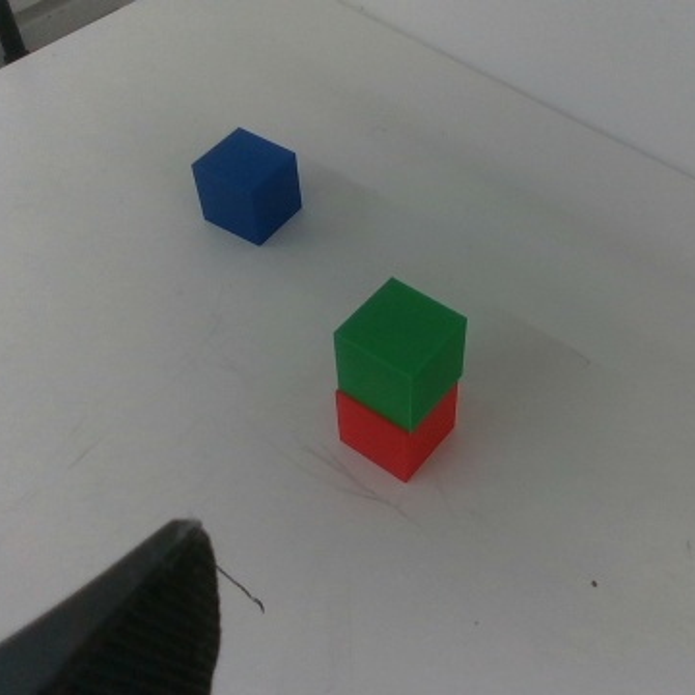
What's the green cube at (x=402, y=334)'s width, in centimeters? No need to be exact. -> 7 cm
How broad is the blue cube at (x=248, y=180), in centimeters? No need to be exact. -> 8 cm
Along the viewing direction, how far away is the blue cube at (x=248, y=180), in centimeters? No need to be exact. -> 59 cm
